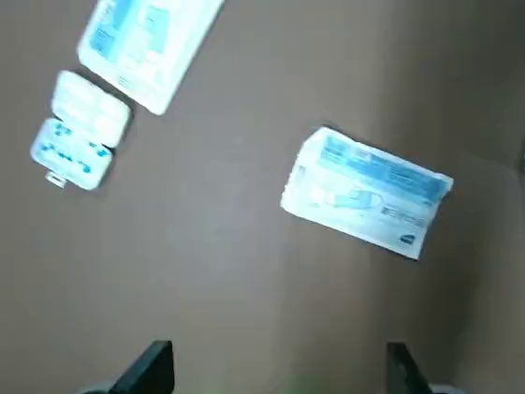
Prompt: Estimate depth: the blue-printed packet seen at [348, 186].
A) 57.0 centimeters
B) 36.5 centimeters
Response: A

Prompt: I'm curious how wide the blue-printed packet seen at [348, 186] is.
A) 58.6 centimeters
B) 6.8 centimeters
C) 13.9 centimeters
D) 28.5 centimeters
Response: C

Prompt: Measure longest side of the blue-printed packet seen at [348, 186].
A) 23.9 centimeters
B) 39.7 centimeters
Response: A

